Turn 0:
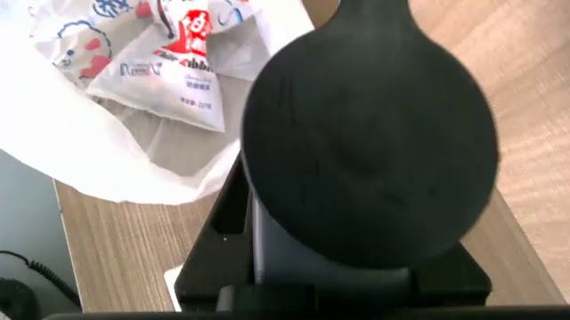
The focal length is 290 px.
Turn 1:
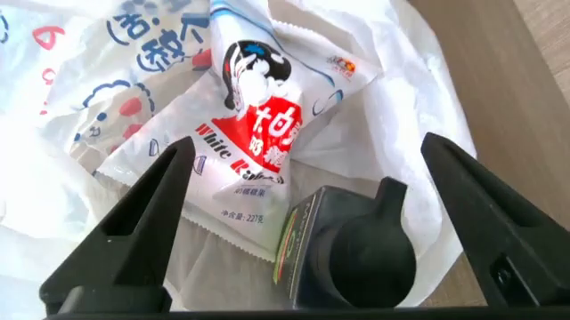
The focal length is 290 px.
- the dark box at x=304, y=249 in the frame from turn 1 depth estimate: 12 cm.
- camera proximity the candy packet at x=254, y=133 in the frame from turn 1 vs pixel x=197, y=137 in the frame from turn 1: The candy packet at x=254, y=133 in the frame from turn 1.
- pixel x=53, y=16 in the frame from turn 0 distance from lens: 28 cm.
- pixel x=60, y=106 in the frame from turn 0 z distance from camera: 20 cm.
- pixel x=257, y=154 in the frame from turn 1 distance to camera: 17 cm.
